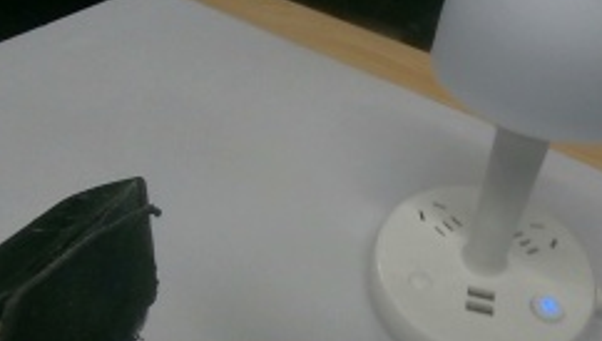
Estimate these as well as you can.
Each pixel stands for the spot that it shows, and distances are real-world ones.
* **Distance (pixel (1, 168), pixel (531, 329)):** 34 cm
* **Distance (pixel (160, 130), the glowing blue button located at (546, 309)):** 29 cm
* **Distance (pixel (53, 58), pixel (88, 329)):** 46 cm
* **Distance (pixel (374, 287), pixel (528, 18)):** 16 cm
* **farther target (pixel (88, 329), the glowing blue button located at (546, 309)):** The glowing blue button located at (546, 309)
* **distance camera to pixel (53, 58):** 48 cm
